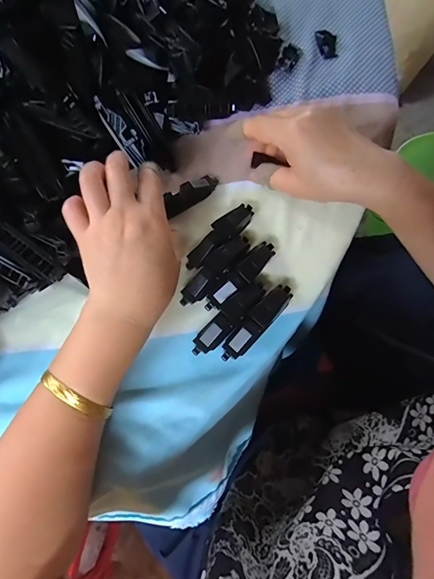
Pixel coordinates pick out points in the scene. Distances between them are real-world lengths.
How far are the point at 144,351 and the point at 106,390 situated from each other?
0.064 metres

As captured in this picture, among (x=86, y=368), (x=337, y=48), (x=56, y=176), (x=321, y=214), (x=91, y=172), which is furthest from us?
(x=337, y=48)

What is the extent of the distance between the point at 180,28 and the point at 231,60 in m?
0.058

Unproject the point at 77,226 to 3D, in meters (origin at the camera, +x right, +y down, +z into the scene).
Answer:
(-0.104, -0.047, 0.265)

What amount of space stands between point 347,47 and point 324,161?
9.20 inches

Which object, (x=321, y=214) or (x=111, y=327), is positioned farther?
(x=321, y=214)

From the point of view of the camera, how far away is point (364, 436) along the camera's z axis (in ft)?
1.247

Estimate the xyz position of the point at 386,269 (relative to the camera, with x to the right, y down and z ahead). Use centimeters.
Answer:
(18.5, -2.2, 38.6)

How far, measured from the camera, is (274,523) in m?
0.320

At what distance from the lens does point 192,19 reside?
1.166 feet

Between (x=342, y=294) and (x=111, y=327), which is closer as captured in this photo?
(x=111, y=327)

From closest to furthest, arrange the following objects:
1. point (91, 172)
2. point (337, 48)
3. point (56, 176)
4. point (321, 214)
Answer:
point (91, 172) → point (56, 176) → point (321, 214) → point (337, 48)

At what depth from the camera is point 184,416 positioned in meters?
0.282

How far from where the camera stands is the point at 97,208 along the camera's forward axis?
0.845ft

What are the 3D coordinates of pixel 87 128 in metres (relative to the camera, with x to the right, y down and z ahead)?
(-0.119, -0.147, 0.325)

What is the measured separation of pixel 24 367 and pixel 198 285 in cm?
15.8

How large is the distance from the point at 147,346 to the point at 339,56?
1.272 feet

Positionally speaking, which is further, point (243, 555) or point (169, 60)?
point (169, 60)

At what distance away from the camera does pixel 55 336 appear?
301 mm

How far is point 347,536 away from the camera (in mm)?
237

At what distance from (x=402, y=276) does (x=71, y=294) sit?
0.333 metres

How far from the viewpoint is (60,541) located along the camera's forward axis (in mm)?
220

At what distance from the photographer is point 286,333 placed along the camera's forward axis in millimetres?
304
